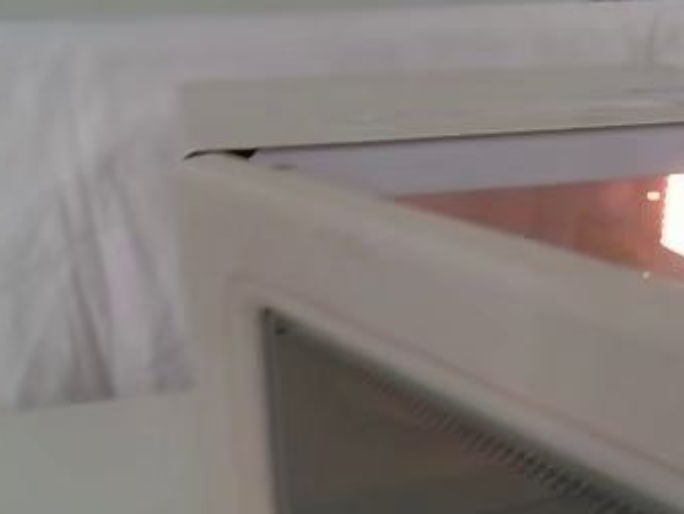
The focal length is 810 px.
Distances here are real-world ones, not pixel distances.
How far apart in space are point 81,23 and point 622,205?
0.468 meters

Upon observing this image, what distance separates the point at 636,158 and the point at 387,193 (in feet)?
0.434

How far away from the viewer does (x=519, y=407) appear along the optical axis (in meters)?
0.228

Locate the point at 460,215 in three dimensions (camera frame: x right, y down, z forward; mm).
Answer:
(59, -20, 393)

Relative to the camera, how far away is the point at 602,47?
29.37 inches

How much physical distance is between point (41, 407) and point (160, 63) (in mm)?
323

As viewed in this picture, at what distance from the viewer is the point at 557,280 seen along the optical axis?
0.211m

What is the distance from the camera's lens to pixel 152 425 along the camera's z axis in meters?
0.645

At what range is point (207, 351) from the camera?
0.386m

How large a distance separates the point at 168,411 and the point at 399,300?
450 mm

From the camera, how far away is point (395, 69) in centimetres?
70.7

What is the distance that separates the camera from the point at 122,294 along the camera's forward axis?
723mm

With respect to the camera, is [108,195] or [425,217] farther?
[108,195]

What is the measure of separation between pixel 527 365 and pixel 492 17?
0.569 meters

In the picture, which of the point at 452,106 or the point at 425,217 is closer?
the point at 425,217

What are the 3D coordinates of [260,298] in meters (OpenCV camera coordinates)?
(-0.033, 0.017, 0.336)

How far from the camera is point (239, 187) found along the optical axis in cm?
33.3

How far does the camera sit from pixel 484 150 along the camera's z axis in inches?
15.03

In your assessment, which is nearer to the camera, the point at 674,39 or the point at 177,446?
the point at 177,446

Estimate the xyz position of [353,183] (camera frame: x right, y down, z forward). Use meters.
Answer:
(0.006, -0.034, 0.372)

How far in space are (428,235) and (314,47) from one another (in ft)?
1.582

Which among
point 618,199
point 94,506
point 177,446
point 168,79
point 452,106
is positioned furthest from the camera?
point 168,79

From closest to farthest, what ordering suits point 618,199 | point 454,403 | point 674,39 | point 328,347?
point 454,403 < point 328,347 < point 618,199 < point 674,39
